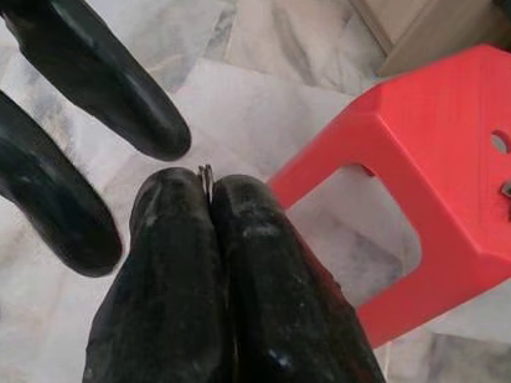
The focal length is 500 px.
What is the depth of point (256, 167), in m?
1.052
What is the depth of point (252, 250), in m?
0.068
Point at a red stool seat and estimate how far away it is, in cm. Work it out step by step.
Pixel: (422, 129)
Edges: (379, 84), (504, 279)
Apparent size = √((504 − 379)² + (279 − 84)²) = 232 px
True size ≈ 26.5 cm
Depth = focal length × true size ÷ apparent size = 500 × 26.5 ÷ 232 = 57.1 cm
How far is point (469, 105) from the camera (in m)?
0.623
